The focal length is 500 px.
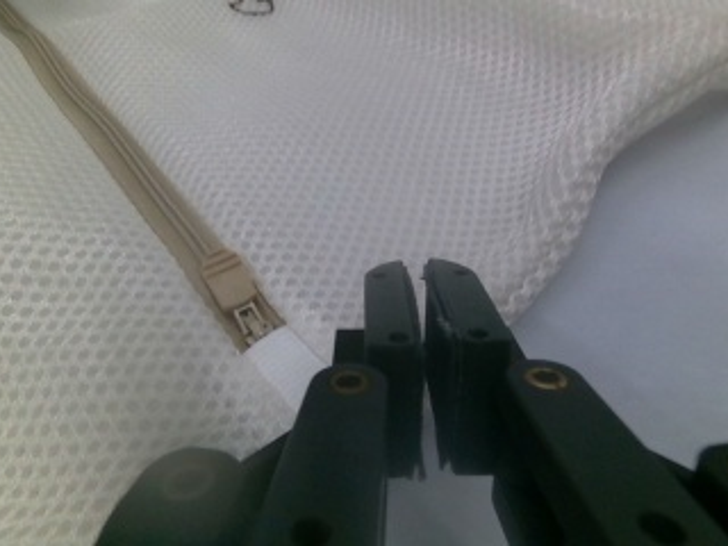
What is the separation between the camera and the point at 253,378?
0.096 meters

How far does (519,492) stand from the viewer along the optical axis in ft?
0.214

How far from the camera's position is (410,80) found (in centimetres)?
18.9

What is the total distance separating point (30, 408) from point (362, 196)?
0.095 meters

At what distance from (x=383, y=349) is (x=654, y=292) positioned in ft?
0.325

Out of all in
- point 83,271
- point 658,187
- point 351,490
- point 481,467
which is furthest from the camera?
point 658,187

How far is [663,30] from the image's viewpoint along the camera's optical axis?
159mm

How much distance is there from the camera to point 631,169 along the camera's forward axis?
16.0 cm

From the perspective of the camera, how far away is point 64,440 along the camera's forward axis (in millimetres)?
90

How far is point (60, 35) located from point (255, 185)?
0.134m

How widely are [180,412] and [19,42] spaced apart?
19.6 centimetres

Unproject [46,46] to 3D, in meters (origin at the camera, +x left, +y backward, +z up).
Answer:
(0.129, -0.201, 0.092)

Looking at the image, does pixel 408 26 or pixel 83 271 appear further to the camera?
pixel 408 26

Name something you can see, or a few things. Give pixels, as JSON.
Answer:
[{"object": "mesh", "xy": [403, 137]}]

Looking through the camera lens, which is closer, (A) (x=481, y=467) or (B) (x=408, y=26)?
(A) (x=481, y=467)

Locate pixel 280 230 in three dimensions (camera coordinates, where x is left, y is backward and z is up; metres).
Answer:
(0.022, -0.133, 0.011)

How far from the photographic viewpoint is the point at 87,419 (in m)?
0.092

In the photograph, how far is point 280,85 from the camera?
0.191m
